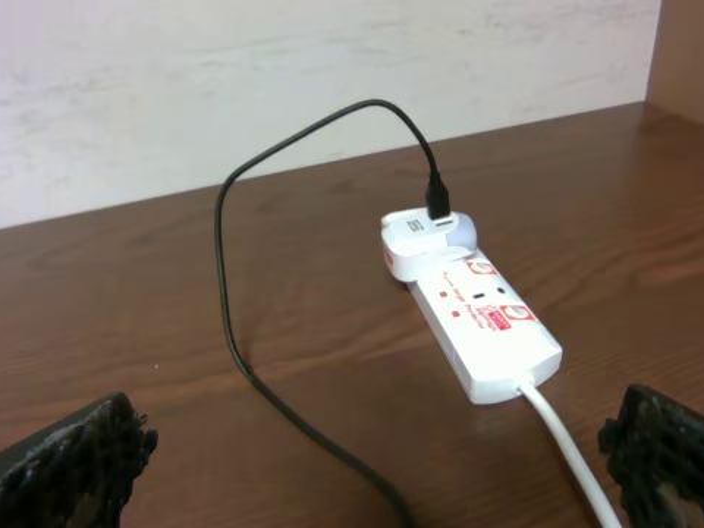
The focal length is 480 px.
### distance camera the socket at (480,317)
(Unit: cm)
30.4 centimeters.

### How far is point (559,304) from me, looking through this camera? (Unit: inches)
13.6 inches.

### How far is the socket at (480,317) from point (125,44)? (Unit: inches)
18.1 inches.

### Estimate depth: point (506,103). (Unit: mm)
625 millimeters.

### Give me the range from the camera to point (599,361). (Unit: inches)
11.8 inches.

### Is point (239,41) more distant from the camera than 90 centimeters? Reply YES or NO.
NO.

